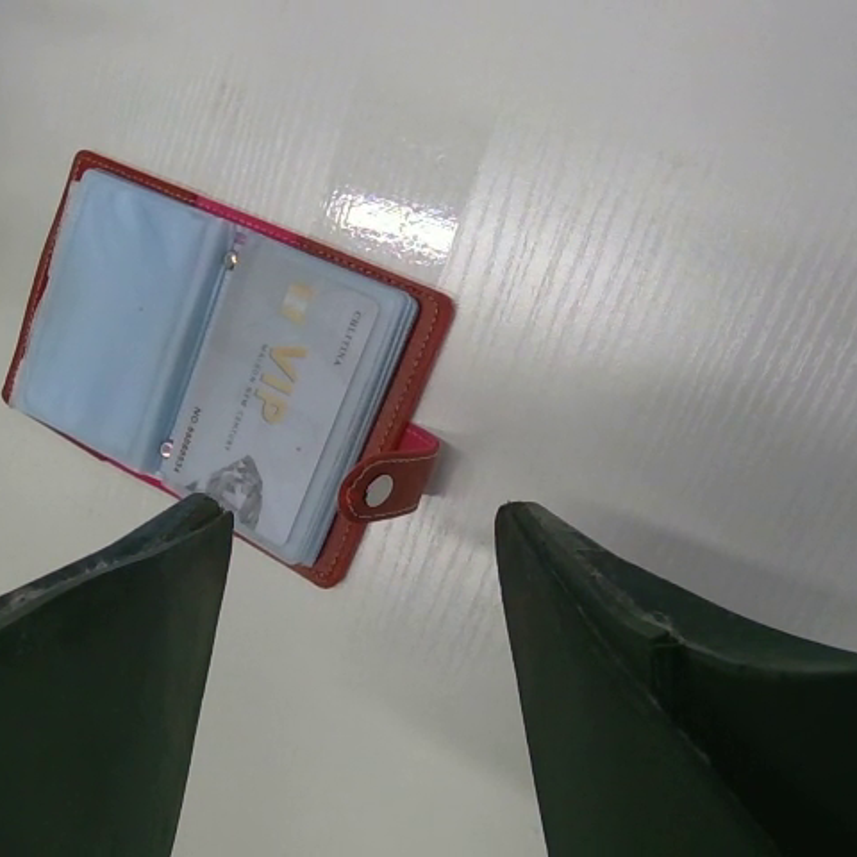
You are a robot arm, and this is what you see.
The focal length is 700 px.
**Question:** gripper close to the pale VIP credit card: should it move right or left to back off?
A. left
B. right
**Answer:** B.

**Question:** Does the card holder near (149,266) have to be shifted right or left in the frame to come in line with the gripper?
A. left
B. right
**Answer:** B.

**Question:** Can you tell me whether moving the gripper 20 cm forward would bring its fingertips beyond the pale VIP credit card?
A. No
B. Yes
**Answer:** B.

